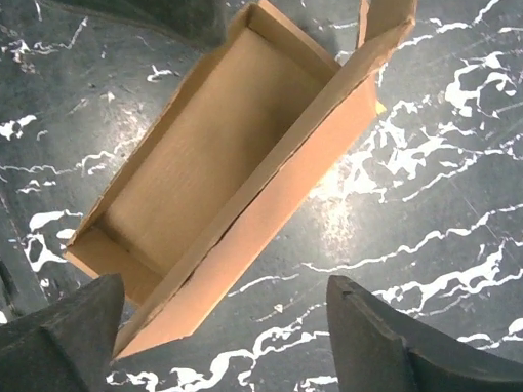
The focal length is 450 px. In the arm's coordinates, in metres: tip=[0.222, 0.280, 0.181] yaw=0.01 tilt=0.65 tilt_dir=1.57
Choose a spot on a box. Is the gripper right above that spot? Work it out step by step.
Box: at (270, 111)
Spot straight below the gripper: (227, 204)
Error right in the picture ≈ 0.029 m
Error up in the picture ≈ 0.062 m
Picture right, in the arm's axes = (cos(yaw), sin(yaw)) = (cos(0.01), sin(0.01)) = (1.000, 0.010)
Picture up, in the arm's axes = (-sin(yaw), cos(yaw)) = (-0.010, 1.000)
Move = error right × picture right + error up × picture up = 0.029 × (1.000, 0.010) + 0.062 × (-0.010, 1.000) = (0.028, 0.062) m
Goal = tip + move = (0.222, 0.280) + (0.028, 0.062) = (0.250, 0.342) m
Distance to move = √(0.028² + 0.062²) = 0.068 m
Lined up (within 0.02 m)? 0.068 ≥ 0.02, so no
